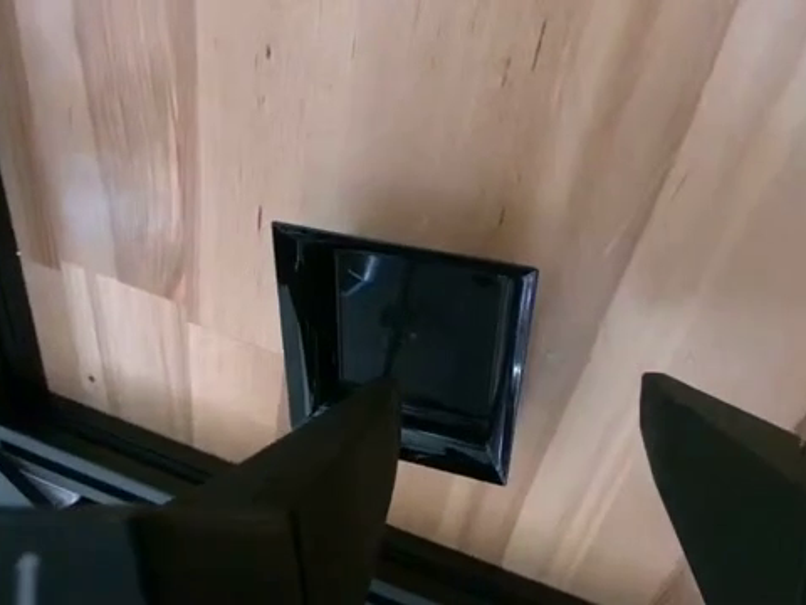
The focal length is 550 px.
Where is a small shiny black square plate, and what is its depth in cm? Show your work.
Pixel: (402, 365)
Endpoints: (282, 334), (520, 376)
Apparent size = √((520 − 282)² + (376 − 334)²) = 242 px
Real size ≈ 6.1 cm
Distance from the camera = focal length × real size / apparent size = 550 × 6.1 / 242 = 13.9 cm
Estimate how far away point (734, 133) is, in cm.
10.6
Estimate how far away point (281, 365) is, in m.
0.165
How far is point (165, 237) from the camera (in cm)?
15.4
